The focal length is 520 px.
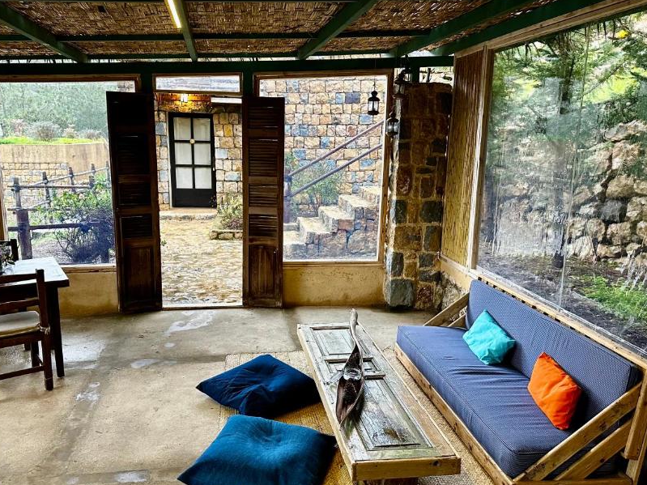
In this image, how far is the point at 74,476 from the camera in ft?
9.58

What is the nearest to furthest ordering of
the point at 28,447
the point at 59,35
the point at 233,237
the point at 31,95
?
the point at 28,447
the point at 59,35
the point at 31,95
the point at 233,237

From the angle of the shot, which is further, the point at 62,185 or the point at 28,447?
the point at 62,185

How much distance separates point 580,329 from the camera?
3.40 m

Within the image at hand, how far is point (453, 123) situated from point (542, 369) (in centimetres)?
312

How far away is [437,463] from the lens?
253cm

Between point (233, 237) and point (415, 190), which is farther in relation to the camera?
point (233, 237)

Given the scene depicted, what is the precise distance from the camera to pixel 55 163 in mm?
5532

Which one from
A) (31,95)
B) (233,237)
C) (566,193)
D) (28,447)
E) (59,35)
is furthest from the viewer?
(233,237)

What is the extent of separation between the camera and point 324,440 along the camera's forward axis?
313 cm

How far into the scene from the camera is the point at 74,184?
5645 millimetres

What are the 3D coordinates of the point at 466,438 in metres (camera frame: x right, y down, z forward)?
(0.89, 1.23, 3.29)

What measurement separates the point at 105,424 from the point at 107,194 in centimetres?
299

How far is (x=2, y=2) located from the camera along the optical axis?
3501 millimetres

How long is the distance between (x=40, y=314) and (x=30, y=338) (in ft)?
0.69

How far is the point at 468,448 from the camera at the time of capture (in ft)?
10.7

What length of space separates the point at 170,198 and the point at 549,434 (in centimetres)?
1043

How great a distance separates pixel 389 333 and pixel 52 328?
3.14m

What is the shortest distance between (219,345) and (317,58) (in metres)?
3.26

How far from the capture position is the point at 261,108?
18.6ft

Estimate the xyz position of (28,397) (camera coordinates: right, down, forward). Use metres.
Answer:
(-2.25, 1.18, 3.85)

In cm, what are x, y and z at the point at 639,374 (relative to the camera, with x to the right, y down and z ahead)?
(165, 69, 280)

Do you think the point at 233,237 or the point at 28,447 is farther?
the point at 233,237
